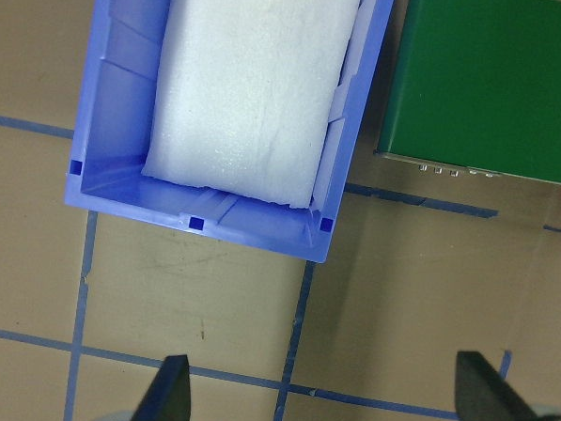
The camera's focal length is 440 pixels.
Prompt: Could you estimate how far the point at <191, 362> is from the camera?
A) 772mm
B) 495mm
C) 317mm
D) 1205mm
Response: B

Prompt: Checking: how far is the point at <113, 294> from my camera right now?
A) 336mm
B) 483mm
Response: B

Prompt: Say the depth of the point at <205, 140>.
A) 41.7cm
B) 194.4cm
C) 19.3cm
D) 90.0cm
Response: A

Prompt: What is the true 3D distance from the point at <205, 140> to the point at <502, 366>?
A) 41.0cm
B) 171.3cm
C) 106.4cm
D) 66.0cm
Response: A

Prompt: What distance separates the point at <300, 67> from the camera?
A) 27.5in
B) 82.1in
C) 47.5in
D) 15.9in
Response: D

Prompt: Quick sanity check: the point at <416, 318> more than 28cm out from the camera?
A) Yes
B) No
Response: A

